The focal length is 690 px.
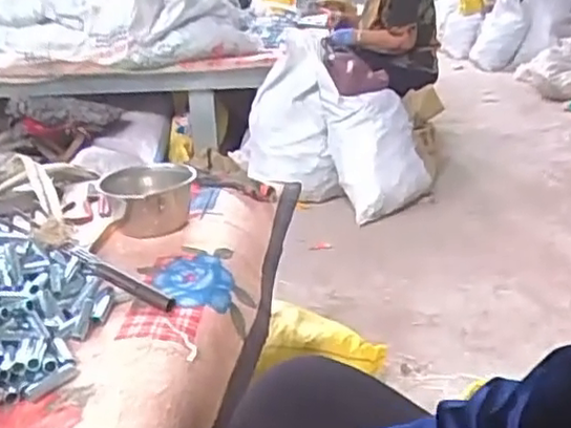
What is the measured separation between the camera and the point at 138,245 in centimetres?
82.1

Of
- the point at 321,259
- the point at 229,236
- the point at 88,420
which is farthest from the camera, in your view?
the point at 321,259

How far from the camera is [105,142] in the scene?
2593 mm

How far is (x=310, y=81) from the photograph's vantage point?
232.7 cm

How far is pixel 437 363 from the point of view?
1.534 m

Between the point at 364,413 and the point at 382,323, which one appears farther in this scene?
the point at 382,323

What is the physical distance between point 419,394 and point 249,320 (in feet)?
2.657

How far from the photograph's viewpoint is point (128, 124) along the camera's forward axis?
8.896ft

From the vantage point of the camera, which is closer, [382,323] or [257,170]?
[382,323]

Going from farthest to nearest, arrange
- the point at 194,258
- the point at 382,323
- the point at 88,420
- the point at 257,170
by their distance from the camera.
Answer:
the point at 257,170
the point at 382,323
the point at 194,258
the point at 88,420

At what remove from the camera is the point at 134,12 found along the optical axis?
256.9 cm

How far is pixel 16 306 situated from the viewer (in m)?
0.604

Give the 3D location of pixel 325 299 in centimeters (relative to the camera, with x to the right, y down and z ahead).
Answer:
(10.8, 22.9, 184.6)

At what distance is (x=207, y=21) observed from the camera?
8.970 feet

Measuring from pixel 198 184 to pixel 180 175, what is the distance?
0.093 m

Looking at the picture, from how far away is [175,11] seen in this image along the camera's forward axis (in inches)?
106.72

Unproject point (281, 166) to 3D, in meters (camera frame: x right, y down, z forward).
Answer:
(-0.014, -0.175, 2.520)

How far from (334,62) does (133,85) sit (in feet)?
2.566

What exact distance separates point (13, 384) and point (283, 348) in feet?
2.731

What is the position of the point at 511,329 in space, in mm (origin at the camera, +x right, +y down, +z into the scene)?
(540, 277, 1665)

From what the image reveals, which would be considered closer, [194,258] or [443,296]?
[194,258]

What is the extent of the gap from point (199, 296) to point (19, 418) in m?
0.223

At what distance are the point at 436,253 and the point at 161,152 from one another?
4.146 ft
